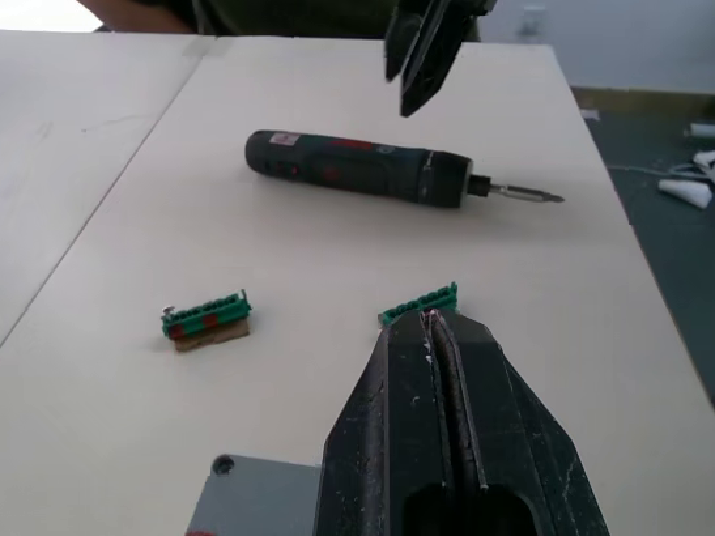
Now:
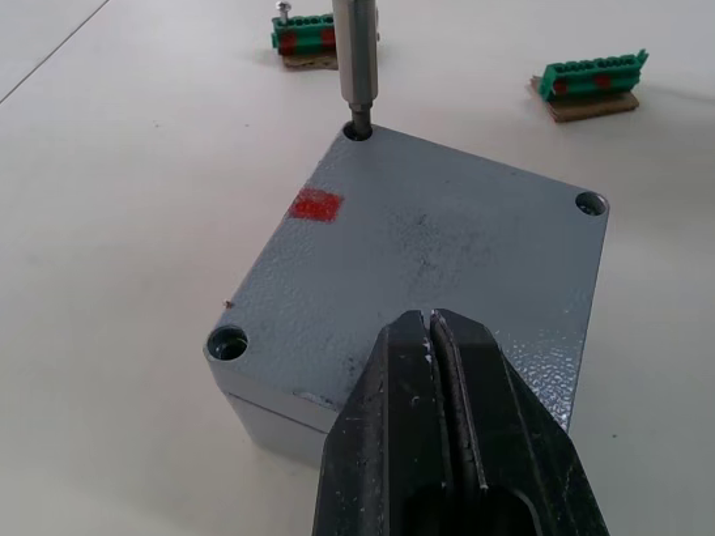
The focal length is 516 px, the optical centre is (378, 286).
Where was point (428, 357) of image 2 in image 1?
on the gripper
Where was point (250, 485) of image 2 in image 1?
out of view
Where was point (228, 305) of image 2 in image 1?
out of view
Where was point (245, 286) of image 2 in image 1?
out of view
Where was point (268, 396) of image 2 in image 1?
out of view
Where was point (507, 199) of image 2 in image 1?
hidden
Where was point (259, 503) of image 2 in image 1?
out of view
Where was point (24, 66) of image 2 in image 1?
out of view
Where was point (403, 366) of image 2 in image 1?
on the gripper
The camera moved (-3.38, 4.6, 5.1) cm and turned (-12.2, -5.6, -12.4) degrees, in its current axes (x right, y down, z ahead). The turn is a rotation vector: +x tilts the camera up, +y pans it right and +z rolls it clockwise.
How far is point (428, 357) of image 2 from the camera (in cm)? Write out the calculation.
Same point in image 1: it moves with the camera, so can't triangulate
Depth ~ 7.7 cm
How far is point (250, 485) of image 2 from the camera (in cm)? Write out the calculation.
Same point in image 1: out of view, so can't triangulate
Depth ~ 15.0 cm
